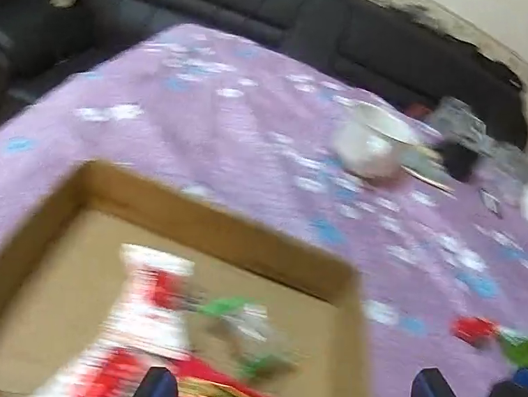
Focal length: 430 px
Q1. Which way does the shallow cardboard box at (45, 294) travel if it's shoved outward, away from the photo's middle, right or left?
A1. left

Q2. If the robot turned its wrist camera as little as possible so that the shallow cardboard box at (45, 294) ended up dead centre, would it turn right or left?
A2. left

